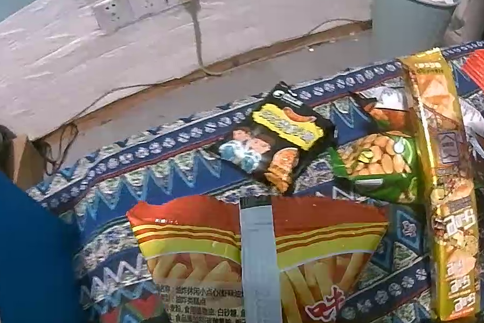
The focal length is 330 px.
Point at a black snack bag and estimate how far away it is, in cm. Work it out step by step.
Location: (272, 144)
Edge pixels: (247, 116), (306, 165)
Apparent size = sqrt((306 - 247)^2 + (165 - 116)^2) = 77 px
True size ≈ 6.9 cm
Depth = focal length * true size / apparent size = 330 * 6.9 / 77 = 29.6 cm
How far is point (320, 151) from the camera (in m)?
0.293
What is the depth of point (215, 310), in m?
0.087
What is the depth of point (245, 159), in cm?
27.4
